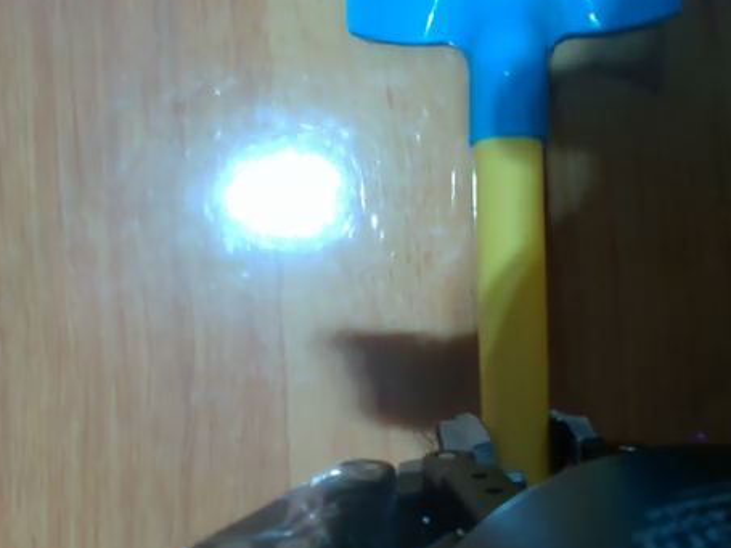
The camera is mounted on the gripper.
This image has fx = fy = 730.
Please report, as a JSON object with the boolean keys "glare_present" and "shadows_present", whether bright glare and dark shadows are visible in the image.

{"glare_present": true, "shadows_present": true}

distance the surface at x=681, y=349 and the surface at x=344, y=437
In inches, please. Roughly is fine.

The distance is about 5 inches.

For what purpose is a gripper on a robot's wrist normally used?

It is normally used to grasp, hold and move objects.

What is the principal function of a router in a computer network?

A router forwards data packets between different computer networks.

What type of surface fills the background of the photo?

A wood-grain surface

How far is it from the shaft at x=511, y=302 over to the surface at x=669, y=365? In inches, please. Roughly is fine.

4 inches or so.

